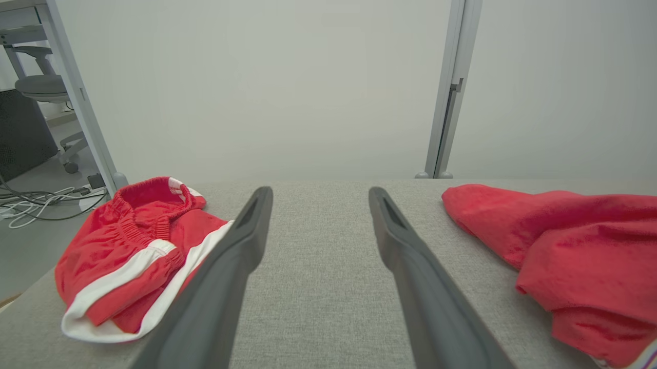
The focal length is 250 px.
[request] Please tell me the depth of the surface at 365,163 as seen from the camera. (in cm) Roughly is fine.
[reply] 73
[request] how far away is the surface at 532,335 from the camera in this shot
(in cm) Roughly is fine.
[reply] 19
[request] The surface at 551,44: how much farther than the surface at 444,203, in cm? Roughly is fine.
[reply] 23
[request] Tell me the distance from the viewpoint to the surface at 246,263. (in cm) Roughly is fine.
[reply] 8
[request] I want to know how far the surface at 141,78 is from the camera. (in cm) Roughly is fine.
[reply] 65
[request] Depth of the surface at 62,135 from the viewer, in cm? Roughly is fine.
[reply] 197
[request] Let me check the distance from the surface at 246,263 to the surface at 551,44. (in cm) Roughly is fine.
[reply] 82
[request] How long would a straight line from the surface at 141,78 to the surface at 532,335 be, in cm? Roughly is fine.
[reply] 89
